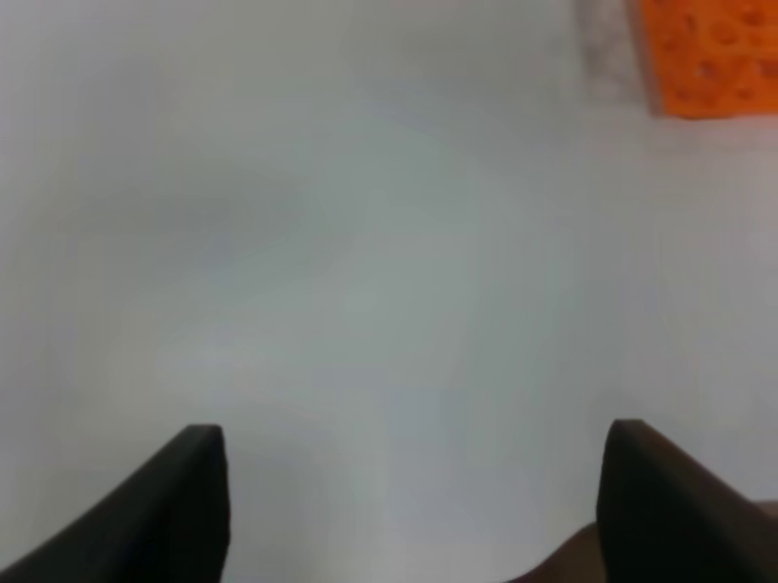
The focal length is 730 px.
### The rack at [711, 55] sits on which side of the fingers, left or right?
right

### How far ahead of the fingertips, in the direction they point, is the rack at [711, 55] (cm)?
about 30.0 cm

